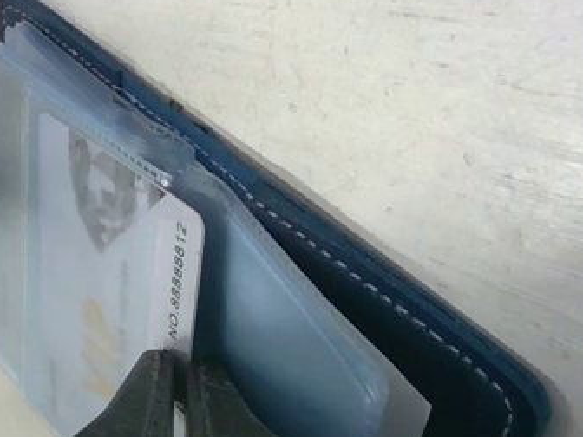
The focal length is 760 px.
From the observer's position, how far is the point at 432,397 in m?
0.11

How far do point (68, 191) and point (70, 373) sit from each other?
0.05 m

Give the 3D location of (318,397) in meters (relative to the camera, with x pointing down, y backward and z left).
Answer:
(0.028, -0.118, -0.004)

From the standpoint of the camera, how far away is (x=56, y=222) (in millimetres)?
167

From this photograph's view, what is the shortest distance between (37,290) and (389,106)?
11.4 cm

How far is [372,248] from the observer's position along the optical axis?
0.373 ft

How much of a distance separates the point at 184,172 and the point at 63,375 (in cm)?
7.7

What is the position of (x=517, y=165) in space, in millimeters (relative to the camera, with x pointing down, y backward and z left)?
(-6, -93, -26)

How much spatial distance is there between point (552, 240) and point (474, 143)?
0.049 ft

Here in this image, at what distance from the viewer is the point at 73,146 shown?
15.4 centimetres

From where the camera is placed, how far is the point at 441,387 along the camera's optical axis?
10.7 cm

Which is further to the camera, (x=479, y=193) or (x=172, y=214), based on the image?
(x=172, y=214)

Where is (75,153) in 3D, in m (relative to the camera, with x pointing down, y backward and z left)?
(-0.014, -0.154, 0.045)

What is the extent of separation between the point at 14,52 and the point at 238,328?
0.09 metres

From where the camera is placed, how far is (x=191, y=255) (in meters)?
0.13

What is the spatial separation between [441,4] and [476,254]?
0.102ft

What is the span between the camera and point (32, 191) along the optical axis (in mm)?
172

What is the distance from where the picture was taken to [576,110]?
8.6 cm

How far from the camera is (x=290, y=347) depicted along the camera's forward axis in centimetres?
12.1

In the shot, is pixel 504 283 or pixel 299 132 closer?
pixel 504 283
